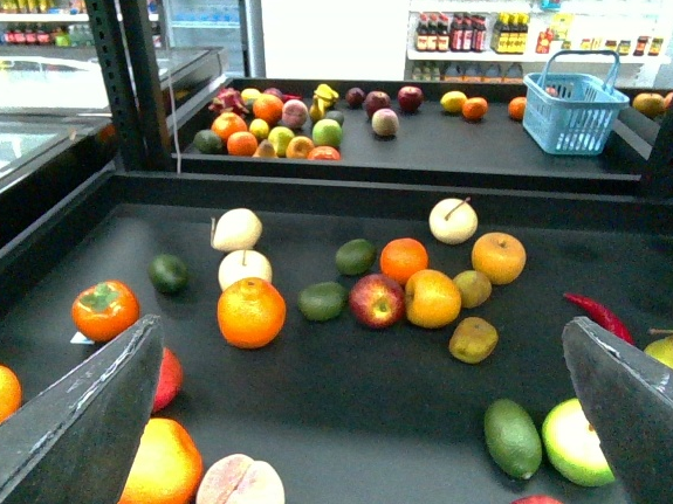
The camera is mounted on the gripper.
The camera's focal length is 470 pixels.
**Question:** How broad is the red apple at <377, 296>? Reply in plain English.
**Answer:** 80 mm, roughly.

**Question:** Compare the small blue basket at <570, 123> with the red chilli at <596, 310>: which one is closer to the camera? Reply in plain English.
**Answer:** The red chilli is in front.

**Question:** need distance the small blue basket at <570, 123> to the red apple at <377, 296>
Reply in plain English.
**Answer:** Roughly 1028 mm.

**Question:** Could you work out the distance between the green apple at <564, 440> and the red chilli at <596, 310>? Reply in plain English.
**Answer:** Roughly 281 mm in a straight line.

